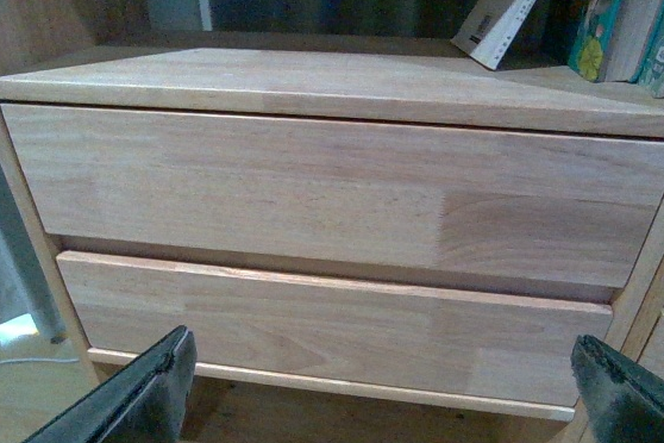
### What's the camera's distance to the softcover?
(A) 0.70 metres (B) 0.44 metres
(B) 0.44 metres

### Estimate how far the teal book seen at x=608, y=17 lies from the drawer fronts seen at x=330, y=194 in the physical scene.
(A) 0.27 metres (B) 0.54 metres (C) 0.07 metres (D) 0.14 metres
(A) 0.27 metres

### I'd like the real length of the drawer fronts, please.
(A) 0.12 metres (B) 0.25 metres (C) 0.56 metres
(C) 0.56 metres

